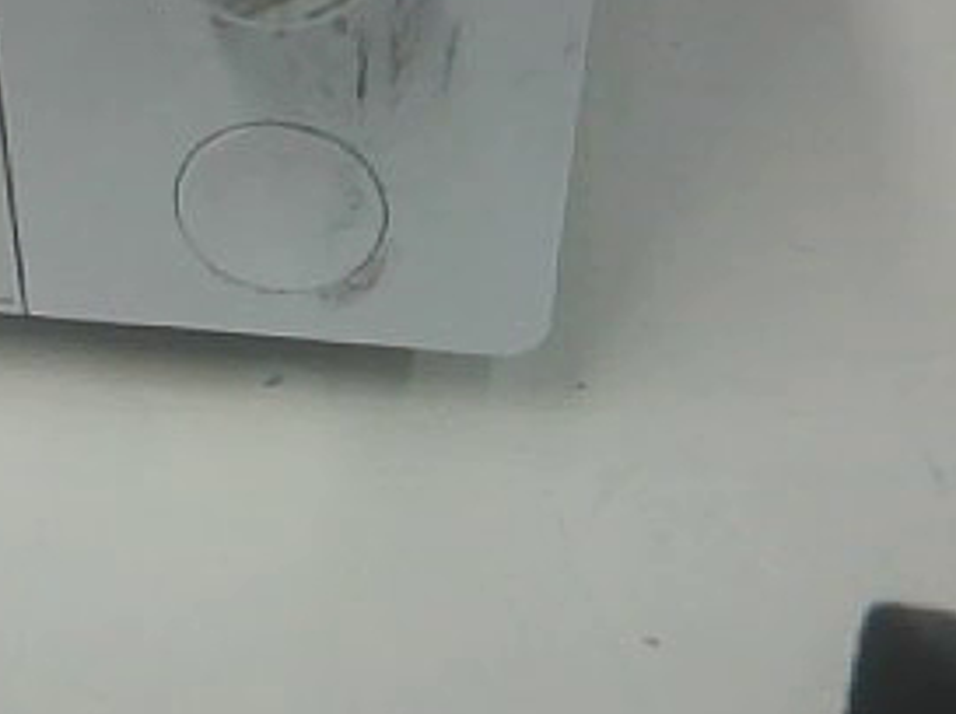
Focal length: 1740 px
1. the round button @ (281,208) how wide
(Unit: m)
0.035 m
